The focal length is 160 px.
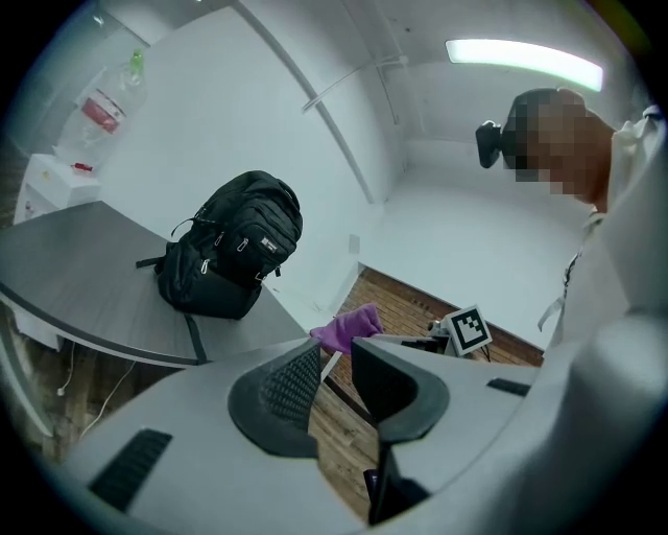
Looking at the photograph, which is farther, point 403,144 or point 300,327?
point 403,144

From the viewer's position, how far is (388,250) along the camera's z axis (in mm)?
1704

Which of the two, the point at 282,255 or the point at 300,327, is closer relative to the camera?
the point at 282,255

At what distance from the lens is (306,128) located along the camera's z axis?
966 mm

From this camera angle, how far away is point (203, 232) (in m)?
0.41

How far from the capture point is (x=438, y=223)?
1519 millimetres

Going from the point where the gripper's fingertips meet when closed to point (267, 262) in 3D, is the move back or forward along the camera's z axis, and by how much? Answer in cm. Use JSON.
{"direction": "forward", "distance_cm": 37.7}

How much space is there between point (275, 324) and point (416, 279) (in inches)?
52.00

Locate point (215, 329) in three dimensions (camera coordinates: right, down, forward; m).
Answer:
(-0.368, 0.212, 0.404)

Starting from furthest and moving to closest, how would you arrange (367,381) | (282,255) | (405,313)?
(405,313)
(282,255)
(367,381)

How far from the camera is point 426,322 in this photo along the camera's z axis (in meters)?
1.35

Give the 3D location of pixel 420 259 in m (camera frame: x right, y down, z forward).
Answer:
(0.884, -0.024, 1.486)

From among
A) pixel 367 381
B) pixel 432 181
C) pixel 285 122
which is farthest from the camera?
pixel 432 181

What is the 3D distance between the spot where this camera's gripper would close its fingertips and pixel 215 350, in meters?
0.44

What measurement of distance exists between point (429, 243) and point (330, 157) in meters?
1.29

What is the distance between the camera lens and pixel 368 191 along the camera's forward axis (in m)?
1.69

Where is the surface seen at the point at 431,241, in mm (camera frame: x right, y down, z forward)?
(1029, -211, 1489)

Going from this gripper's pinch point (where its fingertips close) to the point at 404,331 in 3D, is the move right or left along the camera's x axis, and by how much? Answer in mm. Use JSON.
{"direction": "right", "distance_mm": 702}

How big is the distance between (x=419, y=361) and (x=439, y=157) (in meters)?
2.51

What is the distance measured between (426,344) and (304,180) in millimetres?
1279

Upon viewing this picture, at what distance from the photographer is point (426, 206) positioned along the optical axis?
1670mm

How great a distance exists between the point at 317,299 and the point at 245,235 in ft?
4.60

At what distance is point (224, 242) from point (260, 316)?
419mm

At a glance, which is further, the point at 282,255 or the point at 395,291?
the point at 395,291

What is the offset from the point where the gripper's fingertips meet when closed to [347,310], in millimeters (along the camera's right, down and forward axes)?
(156, 529, 1713)

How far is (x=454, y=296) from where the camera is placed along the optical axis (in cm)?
119.5

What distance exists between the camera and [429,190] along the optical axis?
68.02 inches
